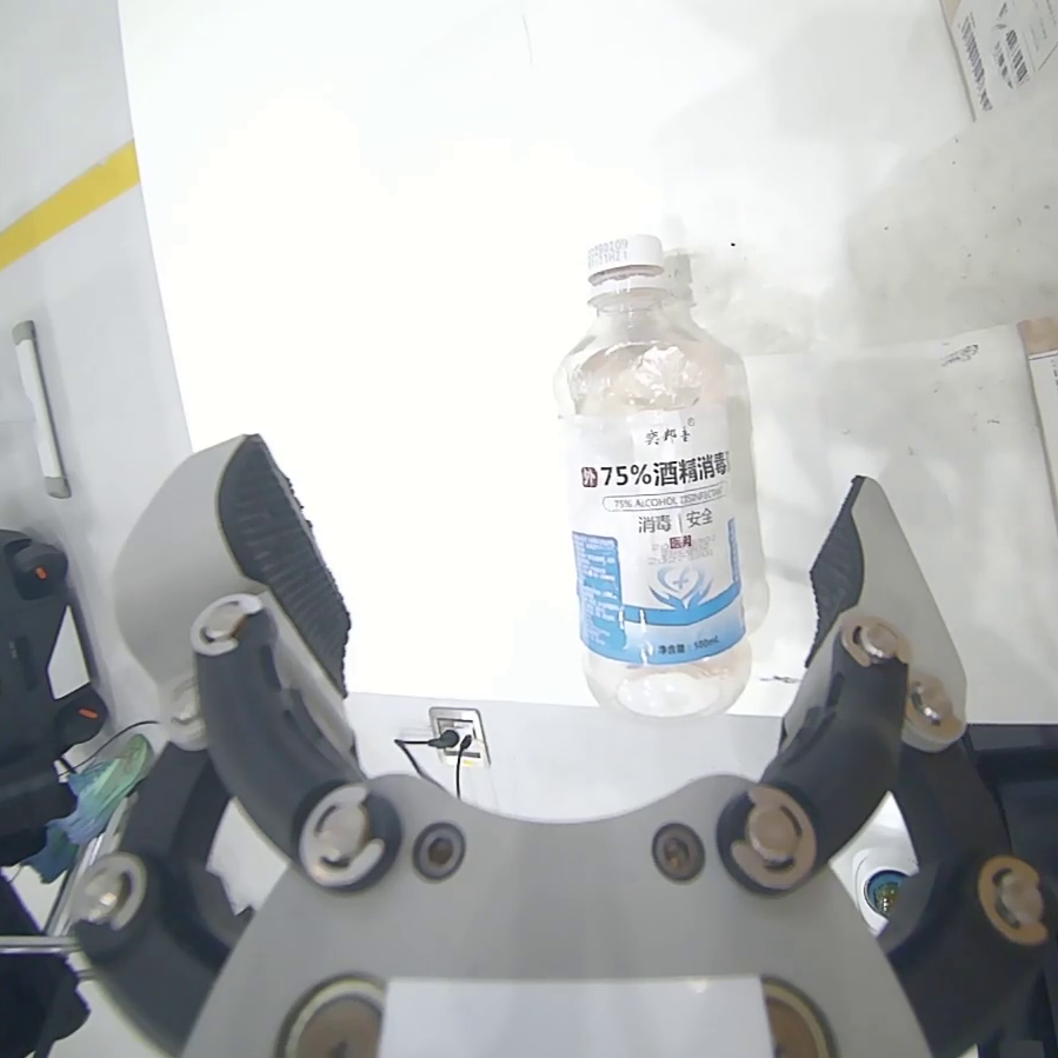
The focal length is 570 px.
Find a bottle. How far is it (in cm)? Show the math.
Location: (661, 516)
Edges: (636, 235), (683, 716)
Size in pixels = sqrt((683 - 636)**2 + (716 - 235)**2) = 483 px
Actual size ~ 17.4 cm
Depth = focal length * actual size / size in pixels = 570 * 17.4 / 483 = 20.5 cm
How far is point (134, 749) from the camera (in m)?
1.410
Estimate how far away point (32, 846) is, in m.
1.288
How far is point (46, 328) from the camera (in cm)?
135.7
